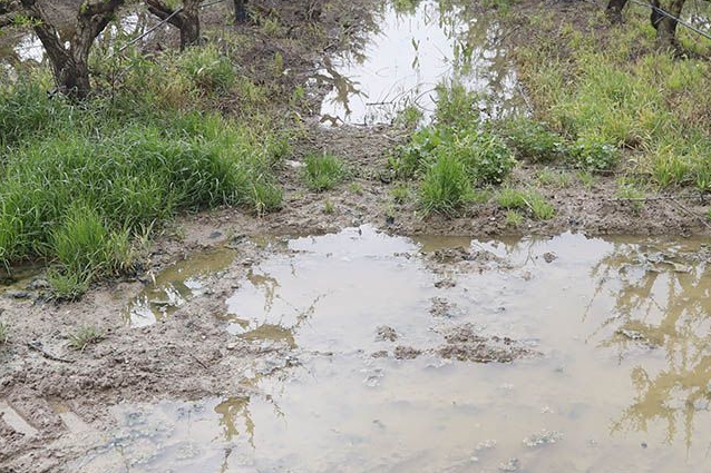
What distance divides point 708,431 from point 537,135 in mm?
4428

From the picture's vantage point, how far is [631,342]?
4.79m

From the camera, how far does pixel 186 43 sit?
11064 mm

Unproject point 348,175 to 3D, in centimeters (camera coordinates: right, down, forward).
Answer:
(-6, -61, 745)

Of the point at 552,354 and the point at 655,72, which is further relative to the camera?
the point at 655,72

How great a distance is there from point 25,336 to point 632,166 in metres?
5.43

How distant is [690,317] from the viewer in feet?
16.5

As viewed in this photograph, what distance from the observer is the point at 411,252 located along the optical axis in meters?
6.13

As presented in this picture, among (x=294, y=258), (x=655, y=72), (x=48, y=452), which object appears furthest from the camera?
(x=655, y=72)

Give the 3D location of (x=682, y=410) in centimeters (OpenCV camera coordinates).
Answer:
(182, 97, 413)

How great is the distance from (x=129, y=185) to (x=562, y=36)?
8716mm

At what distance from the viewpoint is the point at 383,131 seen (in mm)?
8736

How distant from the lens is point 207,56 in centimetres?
994

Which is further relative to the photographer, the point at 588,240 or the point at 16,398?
the point at 588,240

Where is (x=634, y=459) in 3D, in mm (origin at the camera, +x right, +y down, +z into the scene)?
(1415, 1122, 3791)

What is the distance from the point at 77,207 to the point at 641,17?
11133mm

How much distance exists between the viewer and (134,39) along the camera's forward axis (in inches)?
375

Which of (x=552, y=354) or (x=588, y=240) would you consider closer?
(x=552, y=354)

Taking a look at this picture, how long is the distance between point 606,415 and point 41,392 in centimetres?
316

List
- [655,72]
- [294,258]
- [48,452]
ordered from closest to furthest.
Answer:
[48,452] → [294,258] → [655,72]

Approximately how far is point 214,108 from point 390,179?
2647 mm

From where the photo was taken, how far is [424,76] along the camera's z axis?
11209 millimetres

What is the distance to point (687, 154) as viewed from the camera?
23.3 feet
